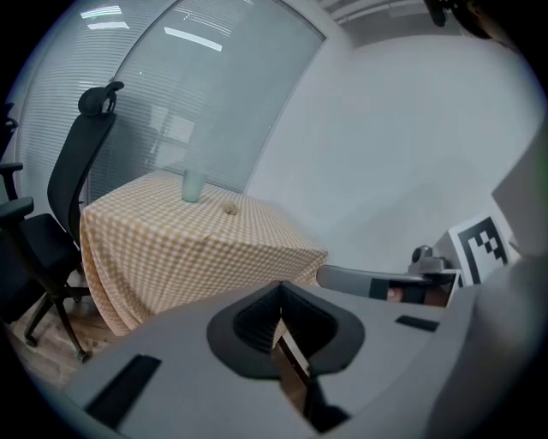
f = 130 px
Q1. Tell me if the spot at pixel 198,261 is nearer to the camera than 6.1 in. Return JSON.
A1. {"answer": false}

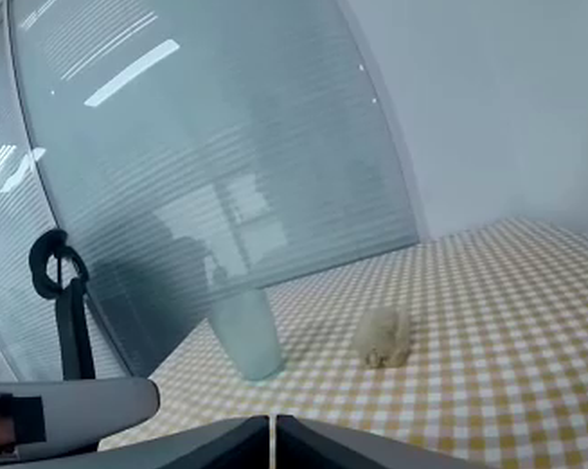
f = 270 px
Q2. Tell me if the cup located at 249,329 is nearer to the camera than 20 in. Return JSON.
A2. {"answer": true}

